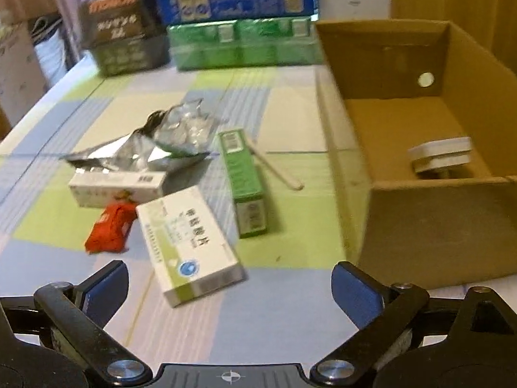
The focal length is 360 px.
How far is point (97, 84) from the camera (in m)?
0.702
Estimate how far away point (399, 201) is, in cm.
20.6
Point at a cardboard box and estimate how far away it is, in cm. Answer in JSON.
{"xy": [195, 262], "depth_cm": 31.0}
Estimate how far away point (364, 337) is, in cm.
6.6
